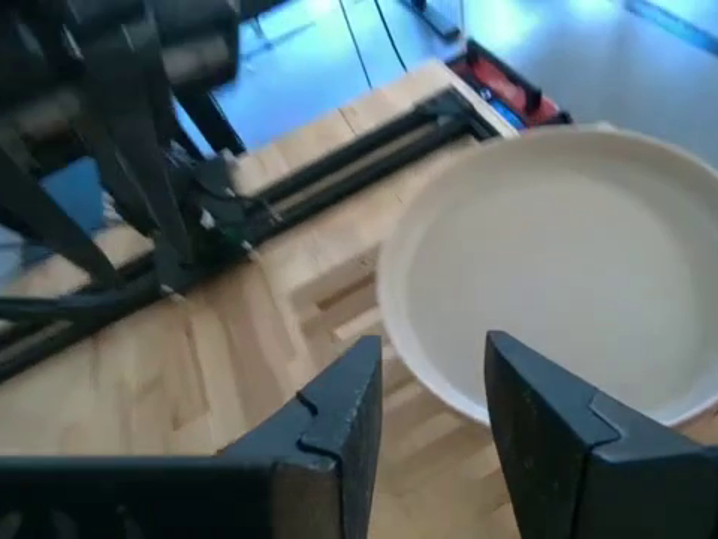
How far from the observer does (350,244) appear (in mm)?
568

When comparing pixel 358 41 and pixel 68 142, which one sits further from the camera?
pixel 358 41

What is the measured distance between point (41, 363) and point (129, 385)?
152mm

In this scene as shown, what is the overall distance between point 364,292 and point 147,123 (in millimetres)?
164

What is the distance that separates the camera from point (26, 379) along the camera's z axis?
24.01 inches

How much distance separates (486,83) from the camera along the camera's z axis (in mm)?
1345

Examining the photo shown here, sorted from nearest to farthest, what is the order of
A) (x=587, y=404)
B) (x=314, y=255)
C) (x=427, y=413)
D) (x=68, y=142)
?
(x=587, y=404) → (x=68, y=142) → (x=427, y=413) → (x=314, y=255)

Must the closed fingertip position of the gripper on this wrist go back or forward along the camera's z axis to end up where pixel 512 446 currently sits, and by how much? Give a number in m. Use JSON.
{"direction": "back", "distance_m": 0.025}

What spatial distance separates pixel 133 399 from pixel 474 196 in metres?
0.44

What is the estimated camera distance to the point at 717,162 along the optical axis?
1.42 meters

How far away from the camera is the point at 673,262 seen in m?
0.25

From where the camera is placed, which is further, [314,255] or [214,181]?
[214,181]

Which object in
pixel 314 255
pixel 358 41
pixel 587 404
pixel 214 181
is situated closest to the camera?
pixel 587 404

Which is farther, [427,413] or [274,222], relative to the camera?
[274,222]

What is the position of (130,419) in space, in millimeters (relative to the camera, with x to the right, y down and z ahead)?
(-241, 159, 525)

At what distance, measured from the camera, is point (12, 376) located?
619 mm

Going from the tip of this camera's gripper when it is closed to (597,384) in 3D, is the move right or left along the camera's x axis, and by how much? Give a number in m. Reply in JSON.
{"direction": "right", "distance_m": 0.102}

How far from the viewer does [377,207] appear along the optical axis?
59.0cm

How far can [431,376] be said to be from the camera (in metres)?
0.24

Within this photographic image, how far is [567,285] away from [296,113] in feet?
7.12

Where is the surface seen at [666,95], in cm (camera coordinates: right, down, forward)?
(108.6, -61.6, 163.8)

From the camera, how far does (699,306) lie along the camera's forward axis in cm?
23.5

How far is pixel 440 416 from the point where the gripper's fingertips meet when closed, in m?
0.16

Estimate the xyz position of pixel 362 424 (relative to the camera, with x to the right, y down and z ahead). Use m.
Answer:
(0.001, 0.023, 0.072)

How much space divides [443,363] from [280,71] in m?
2.56

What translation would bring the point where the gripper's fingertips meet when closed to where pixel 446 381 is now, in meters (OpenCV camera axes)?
(0.028, 0.038, 0.135)

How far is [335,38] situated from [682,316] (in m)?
2.66
